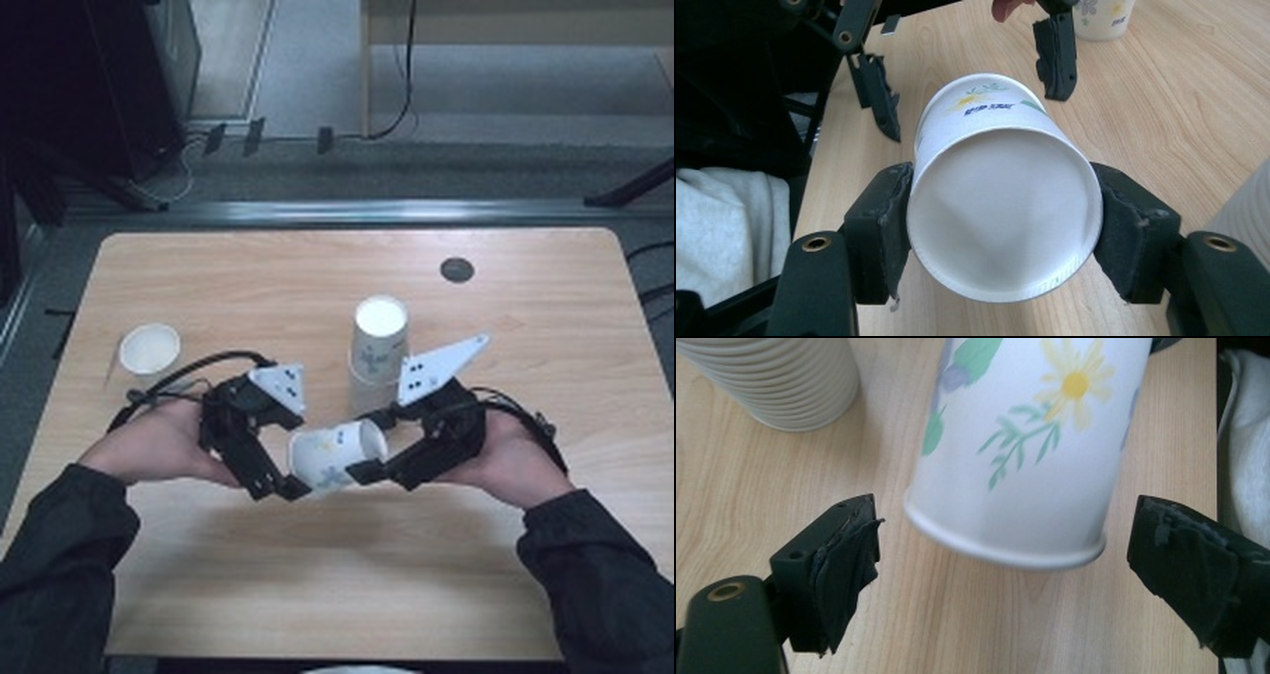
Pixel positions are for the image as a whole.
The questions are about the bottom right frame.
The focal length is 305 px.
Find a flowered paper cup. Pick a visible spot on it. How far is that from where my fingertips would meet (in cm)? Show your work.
Where the fingertips would meet: pixel (998, 526), depth: about 11.4 cm
Flowered paper cup: pixel (1026, 452), depth: about 7.4 cm
Forward = object depth - fingertip depth = 7.4 - 11.4 = -4.0 cm
Right of the fingertips: about 0.4 cm
Down from the fingertips: about -2.1 cm
Total distance = sqrt(forward^2 + right^2 + down^2) = sqrt((-4.0)^2 + 0.4^2 + (-2.1)^2) = 4.5 cm
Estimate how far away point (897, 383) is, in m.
0.200
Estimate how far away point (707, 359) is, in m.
0.122
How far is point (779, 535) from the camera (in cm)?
17.2
